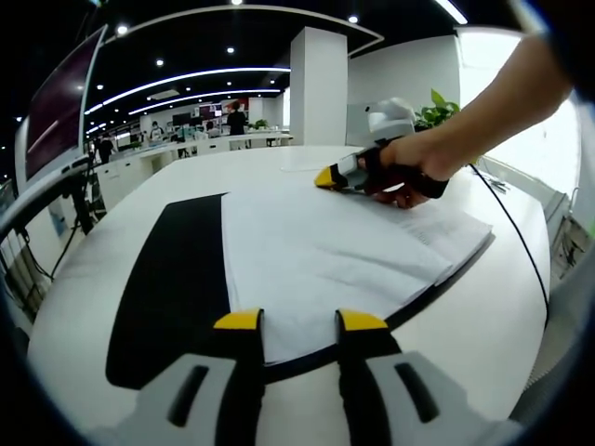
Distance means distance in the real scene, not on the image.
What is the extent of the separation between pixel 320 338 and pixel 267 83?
7199mm

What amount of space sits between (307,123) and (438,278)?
111.64 inches

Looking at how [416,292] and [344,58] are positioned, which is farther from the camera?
[344,58]

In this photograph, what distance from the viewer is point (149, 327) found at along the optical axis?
0.317ft

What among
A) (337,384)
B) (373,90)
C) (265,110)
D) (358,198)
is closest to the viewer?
(337,384)

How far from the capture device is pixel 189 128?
4354 mm

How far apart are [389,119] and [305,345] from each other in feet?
0.95

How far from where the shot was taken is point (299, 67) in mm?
2260

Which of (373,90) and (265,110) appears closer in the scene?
(373,90)

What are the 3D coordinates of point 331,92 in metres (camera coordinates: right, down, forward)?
(0.475, -1.961, 2.441)

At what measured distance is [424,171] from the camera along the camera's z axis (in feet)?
0.67

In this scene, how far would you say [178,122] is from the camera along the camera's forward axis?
13.745ft

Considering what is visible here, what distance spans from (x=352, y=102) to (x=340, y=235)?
405.8cm

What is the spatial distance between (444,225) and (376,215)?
0.335 feet

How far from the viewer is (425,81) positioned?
1.77 m

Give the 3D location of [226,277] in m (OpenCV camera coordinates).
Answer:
(-0.062, 0.046, 0.152)

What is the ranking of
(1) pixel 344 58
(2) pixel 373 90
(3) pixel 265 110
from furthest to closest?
(3) pixel 265 110
(2) pixel 373 90
(1) pixel 344 58

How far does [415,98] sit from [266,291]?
315.8 centimetres

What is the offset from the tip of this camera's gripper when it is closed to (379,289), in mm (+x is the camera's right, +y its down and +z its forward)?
(58, -8, 20)

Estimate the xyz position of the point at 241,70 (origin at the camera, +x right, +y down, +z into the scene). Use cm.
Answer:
(-147.1, -384.7, 364.9)

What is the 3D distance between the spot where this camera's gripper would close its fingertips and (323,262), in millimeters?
59

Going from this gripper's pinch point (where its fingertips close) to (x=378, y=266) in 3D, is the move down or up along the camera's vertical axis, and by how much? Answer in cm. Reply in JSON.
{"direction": "up", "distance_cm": 2.1}

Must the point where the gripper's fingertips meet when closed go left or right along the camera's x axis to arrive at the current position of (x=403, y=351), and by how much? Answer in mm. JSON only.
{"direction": "right", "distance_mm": 63}

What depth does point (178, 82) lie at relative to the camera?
3.71 metres

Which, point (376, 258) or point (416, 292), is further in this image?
point (376, 258)

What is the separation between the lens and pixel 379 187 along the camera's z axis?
0.28 metres

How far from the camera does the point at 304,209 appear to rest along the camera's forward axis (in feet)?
0.86
